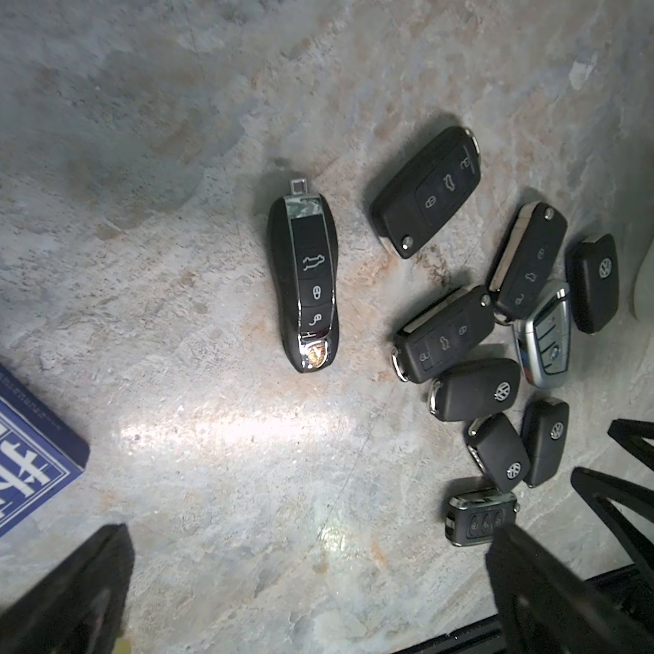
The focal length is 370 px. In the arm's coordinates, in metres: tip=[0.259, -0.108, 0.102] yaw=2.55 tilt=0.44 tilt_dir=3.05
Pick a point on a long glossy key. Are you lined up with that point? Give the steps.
Long glossy key: pixel (306, 284)
Going straight down, the gripper lands at: (233, 393)
Gap right in the image ≈ 0.029 m
Gap up in the image ≈ 0.051 m
Image right, in the arm's axes = (cos(yaw), sin(yaw)) = (cos(2.55), sin(2.55)) = (-0.830, 0.558)
Image up, in the arm's axes = (-sin(yaw), cos(yaw)) = (-0.558, -0.830)
Move = gap right × image right + gap up × image up = 0.029 × (-0.830, 0.558) + 0.051 × (-0.558, -0.830) = (-0.053, -0.026) m
Goal = tip + move = (0.259, -0.108) + (-0.053, -0.026) = (0.206, -0.134) m
Length of the move = √((-0.053)² + (-0.026)²) = 0.059 m
Lined up (within 0.02 m)? 0.059 ≥ 0.02, so no
